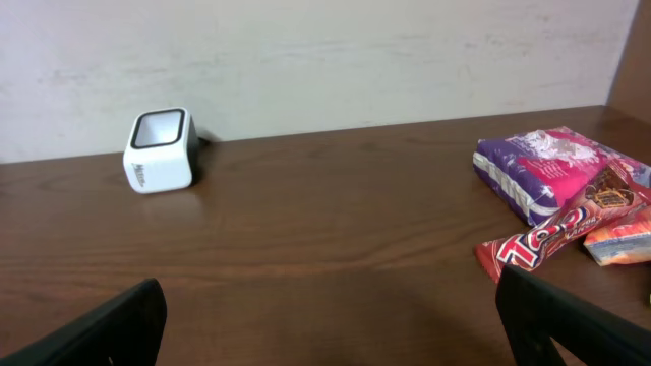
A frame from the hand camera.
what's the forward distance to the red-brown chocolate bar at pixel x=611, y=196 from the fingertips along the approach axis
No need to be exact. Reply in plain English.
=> I'd say 195 mm.
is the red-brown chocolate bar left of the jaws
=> no
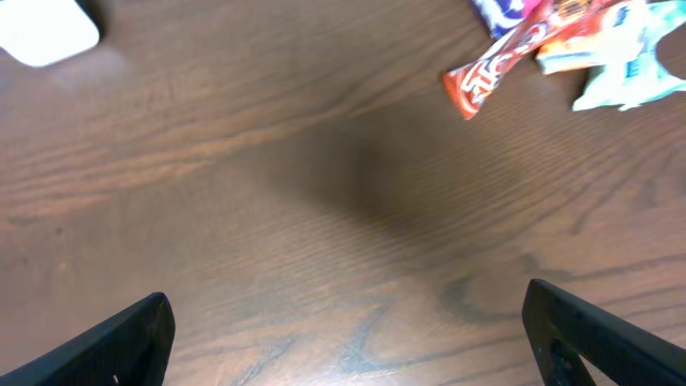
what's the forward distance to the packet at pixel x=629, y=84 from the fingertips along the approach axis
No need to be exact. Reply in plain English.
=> I'd say 248 mm.
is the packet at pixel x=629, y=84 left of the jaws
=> no
